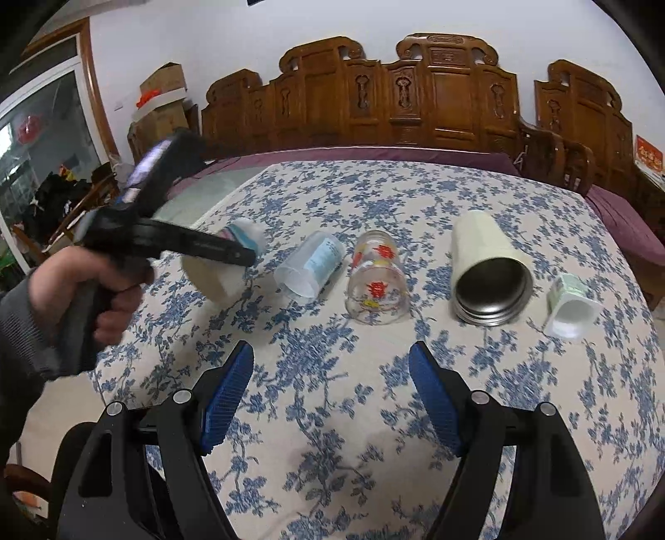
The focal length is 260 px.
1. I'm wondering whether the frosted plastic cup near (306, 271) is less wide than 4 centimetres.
No.
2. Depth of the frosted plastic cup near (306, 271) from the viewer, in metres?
About 0.282 metres.
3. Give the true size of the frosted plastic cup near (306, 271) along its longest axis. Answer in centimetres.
About 10.0 centimetres.
